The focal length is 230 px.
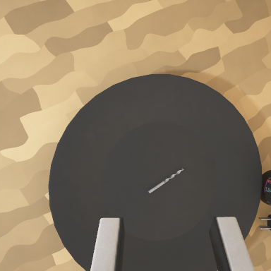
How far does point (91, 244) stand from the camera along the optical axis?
10.53 inches

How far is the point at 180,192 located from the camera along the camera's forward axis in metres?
0.294

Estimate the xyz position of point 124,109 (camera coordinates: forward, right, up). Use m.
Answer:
(0.274, -0.013, 0.031)

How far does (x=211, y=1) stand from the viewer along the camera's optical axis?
0.985 ft

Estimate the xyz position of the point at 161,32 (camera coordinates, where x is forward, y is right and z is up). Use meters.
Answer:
(0.291, 0.035, 0.133)

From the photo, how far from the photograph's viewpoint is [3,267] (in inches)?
10.58

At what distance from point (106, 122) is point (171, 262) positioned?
196 millimetres

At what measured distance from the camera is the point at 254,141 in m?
0.289

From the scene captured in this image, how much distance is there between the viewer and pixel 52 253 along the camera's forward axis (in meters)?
0.276

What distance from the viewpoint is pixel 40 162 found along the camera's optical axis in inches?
10.74

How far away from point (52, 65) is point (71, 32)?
46 millimetres

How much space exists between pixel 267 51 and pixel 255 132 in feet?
0.388

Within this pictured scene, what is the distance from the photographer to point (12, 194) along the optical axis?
269 mm

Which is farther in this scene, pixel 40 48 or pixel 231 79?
pixel 231 79

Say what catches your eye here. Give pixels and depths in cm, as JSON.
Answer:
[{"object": "plate", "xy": [145, 154], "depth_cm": 28.6}]

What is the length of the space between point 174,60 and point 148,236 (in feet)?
0.759

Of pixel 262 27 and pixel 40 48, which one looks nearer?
pixel 40 48
